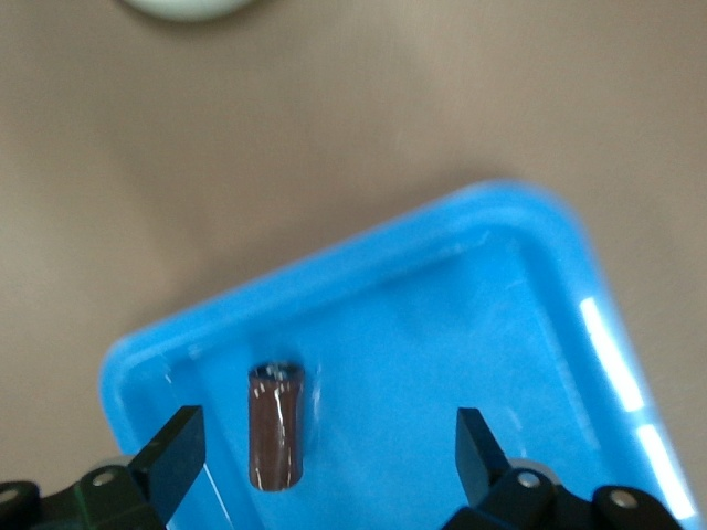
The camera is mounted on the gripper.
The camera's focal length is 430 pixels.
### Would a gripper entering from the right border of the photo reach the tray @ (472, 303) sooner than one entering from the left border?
yes

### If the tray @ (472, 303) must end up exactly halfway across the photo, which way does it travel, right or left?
left

